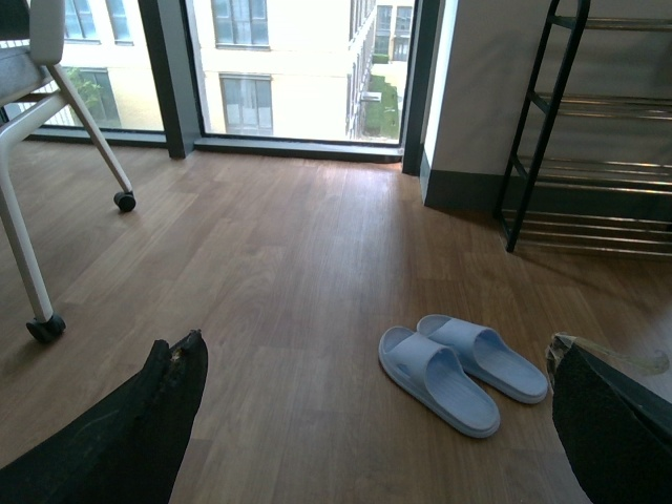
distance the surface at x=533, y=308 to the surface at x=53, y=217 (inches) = 49.6
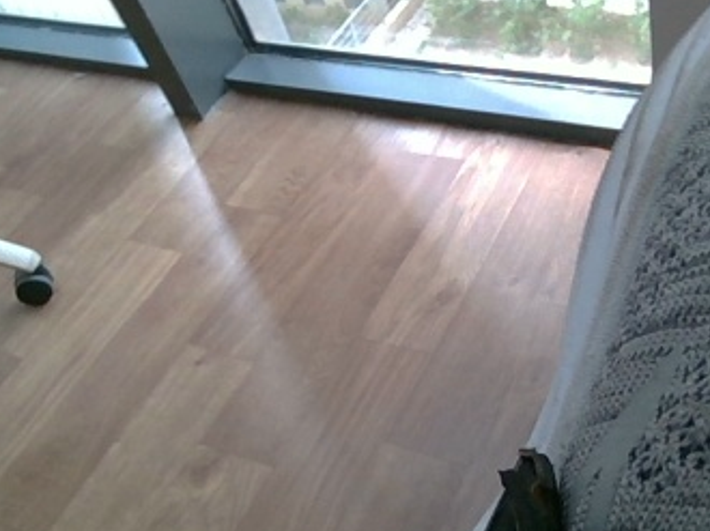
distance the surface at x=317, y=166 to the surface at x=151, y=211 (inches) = 10.2
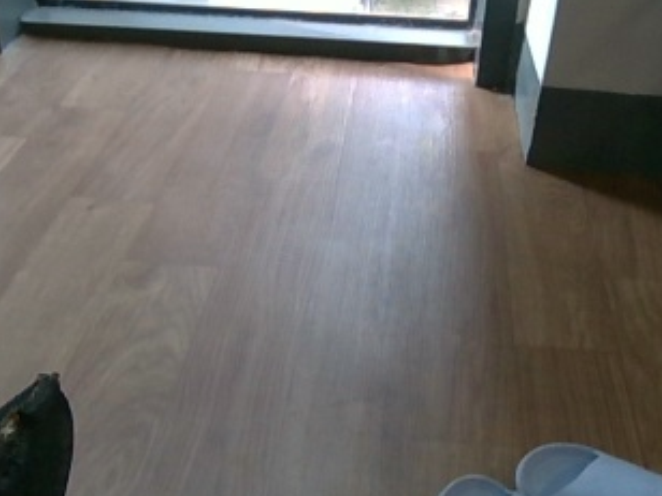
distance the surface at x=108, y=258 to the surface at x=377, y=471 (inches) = 16.1
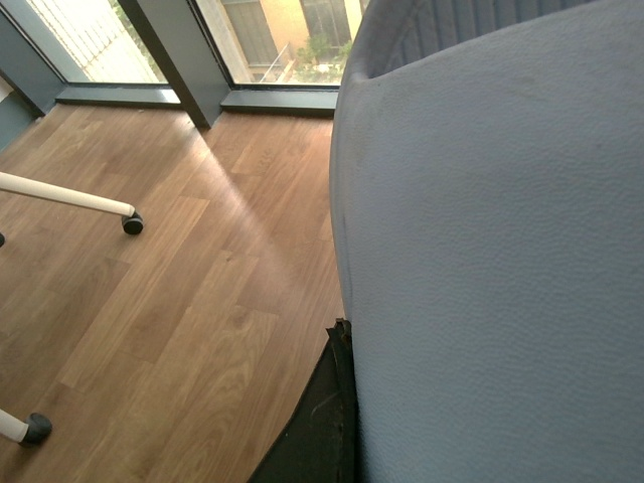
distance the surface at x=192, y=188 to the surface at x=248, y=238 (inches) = 11.9
